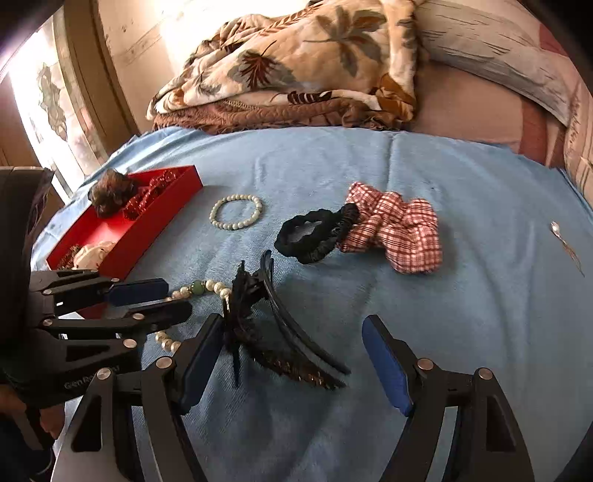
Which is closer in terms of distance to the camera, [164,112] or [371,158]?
[371,158]

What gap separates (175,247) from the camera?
217 millimetres

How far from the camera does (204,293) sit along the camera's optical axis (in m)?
0.173

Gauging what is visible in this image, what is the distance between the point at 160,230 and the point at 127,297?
0.120 metres

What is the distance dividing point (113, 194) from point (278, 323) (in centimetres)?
35.0

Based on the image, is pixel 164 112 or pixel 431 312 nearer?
pixel 431 312

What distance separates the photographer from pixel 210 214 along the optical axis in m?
0.242

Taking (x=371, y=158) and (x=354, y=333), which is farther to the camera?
(x=371, y=158)

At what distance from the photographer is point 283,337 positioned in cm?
13.5

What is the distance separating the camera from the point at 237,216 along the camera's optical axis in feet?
0.754

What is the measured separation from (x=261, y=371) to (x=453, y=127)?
0.486 meters

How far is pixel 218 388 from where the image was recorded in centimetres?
11.9

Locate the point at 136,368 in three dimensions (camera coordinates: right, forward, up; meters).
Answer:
(-0.075, 0.081, -0.054)

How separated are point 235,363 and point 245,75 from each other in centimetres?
47.0

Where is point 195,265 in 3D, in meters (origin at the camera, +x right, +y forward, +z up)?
(-0.088, 0.195, -0.009)

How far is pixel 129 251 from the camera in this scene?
20.2cm

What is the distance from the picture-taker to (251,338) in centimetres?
11.8

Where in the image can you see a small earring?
(563, 241)
